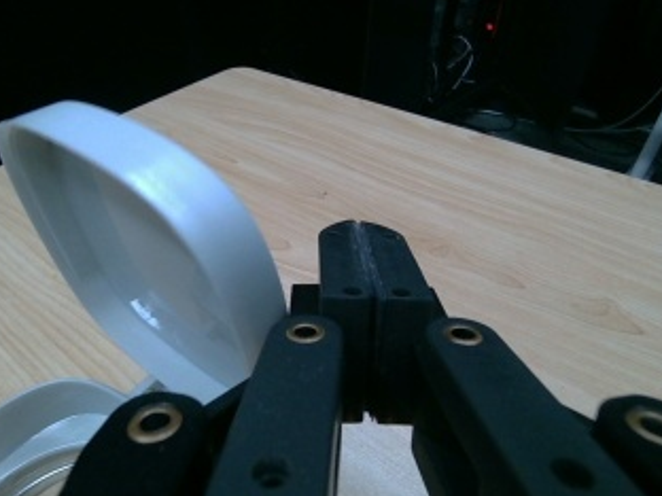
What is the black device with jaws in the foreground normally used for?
It is used for grasping and moving objects.
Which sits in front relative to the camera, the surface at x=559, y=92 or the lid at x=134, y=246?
the lid at x=134, y=246
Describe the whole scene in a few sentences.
A black gripper with closed jaws reaches over a light wood-patterned table. To its left is a pale grey or white container with a rounded lid standing open. The background beyond the table is dark, with some cables and a small red light.
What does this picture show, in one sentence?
It shows a black robot gripper above a wooden-looking table, next to a pale container with its lid open.
